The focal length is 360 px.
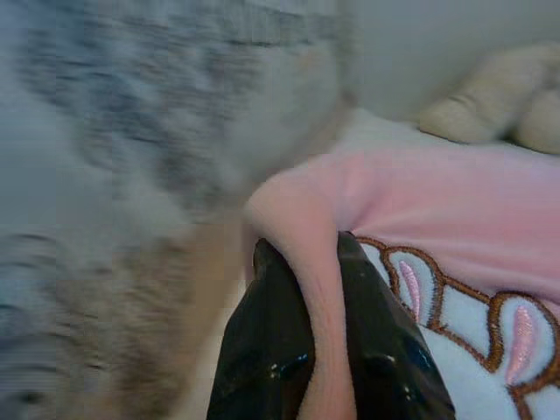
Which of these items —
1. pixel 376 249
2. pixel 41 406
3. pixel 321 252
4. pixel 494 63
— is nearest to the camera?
pixel 321 252

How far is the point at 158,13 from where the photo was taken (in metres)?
0.324

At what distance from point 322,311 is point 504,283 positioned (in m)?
0.072

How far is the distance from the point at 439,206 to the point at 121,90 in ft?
0.898

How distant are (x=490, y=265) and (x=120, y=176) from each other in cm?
26.6

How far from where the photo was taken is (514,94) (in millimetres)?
875

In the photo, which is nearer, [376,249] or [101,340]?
[376,249]

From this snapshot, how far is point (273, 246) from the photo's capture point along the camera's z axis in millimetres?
75

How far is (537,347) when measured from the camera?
8.5 cm

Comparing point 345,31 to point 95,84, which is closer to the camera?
point 95,84

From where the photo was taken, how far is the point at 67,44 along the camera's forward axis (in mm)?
245

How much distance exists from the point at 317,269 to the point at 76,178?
0.241 m

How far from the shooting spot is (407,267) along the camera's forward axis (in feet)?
0.340

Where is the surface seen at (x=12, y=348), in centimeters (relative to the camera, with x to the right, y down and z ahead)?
(-14.4, 7.3, 18.9)

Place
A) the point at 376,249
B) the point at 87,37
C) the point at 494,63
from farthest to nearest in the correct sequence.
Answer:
the point at 494,63
the point at 87,37
the point at 376,249

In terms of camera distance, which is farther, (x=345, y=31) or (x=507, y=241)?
(x=345, y=31)

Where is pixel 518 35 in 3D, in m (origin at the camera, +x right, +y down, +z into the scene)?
(0.628, -0.469, 0.921)

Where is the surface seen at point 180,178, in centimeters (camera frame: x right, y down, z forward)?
(-9.6, -3.2, 33.8)

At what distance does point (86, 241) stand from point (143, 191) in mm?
69

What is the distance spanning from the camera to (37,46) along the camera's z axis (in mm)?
225

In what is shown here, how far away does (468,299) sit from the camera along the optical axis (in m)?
0.100

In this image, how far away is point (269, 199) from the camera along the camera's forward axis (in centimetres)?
8.7

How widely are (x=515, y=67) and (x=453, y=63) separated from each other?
0.490 feet
